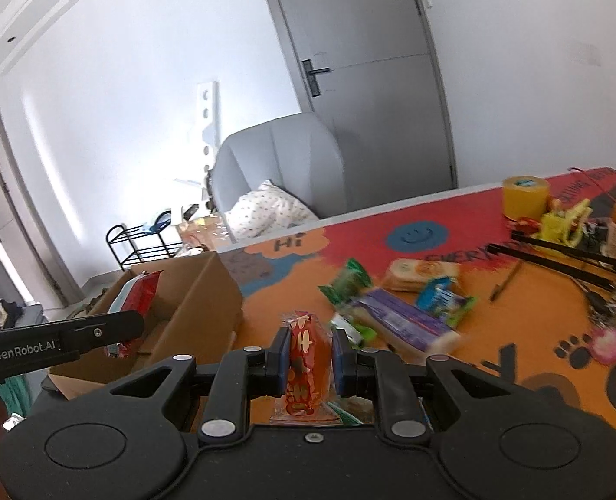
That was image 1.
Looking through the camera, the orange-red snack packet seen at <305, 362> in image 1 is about 12cm away.
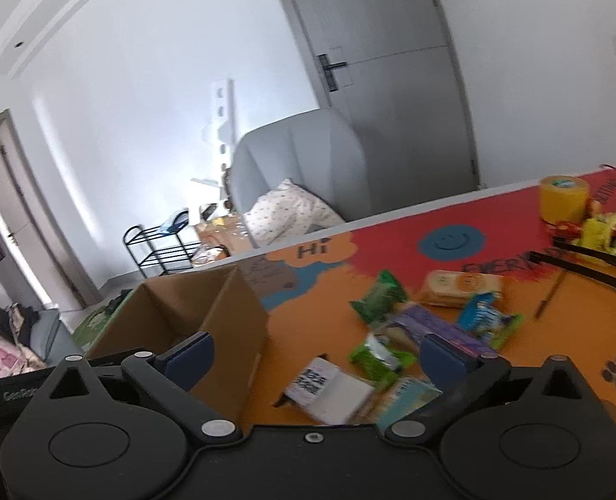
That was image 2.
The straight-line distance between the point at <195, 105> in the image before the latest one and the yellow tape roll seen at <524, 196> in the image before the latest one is 195cm.
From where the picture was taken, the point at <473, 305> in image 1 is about 31cm away.
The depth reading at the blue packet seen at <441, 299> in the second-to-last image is 30cm.
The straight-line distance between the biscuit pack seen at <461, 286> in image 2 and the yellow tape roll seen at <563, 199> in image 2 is 22cm.
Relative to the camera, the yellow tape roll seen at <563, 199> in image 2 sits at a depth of 33cm.
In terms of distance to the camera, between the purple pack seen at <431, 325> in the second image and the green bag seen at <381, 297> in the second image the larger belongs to the green bag.
